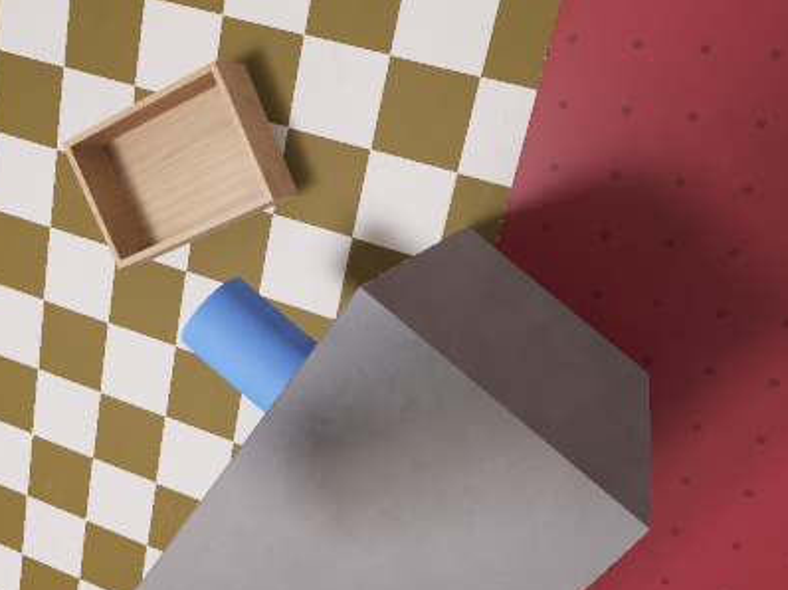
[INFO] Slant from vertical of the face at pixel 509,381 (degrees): 0
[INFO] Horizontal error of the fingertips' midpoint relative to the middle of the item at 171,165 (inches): 5
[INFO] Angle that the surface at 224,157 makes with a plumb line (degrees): 90
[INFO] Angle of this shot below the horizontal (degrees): 68
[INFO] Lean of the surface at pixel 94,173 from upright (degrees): 1
